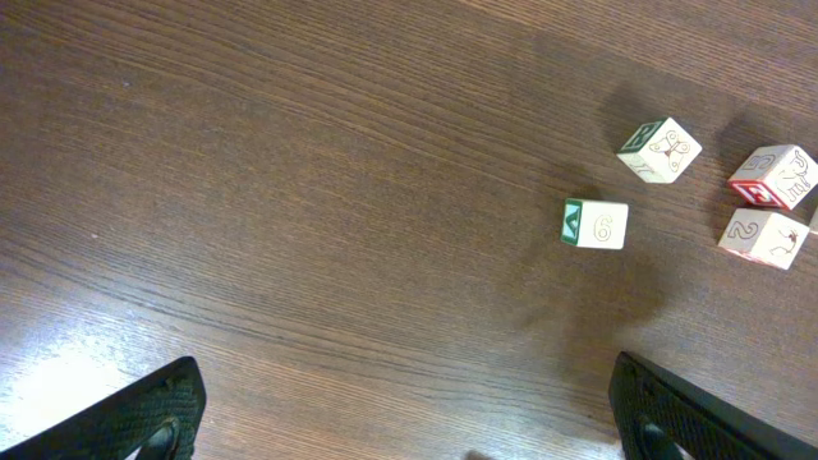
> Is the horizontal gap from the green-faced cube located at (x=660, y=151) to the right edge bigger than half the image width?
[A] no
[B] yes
A
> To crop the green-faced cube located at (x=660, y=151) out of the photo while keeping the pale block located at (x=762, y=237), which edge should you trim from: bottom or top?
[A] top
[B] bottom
A
